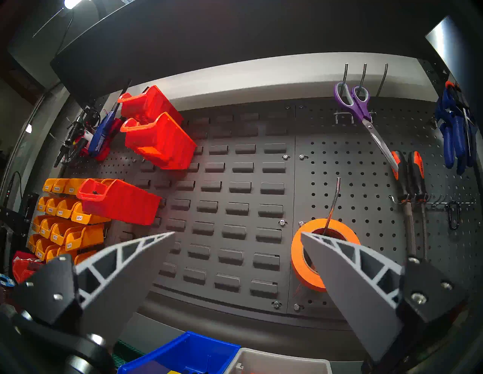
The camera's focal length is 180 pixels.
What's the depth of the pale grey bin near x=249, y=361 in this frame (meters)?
~0.258 meters.
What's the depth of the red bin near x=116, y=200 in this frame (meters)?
~0.337 meters.
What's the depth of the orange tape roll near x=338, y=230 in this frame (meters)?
~0.296 meters.
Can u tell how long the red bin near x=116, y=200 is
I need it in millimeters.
~177 millimeters.
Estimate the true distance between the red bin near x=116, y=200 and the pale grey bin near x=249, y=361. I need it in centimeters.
~37.5 centimeters.
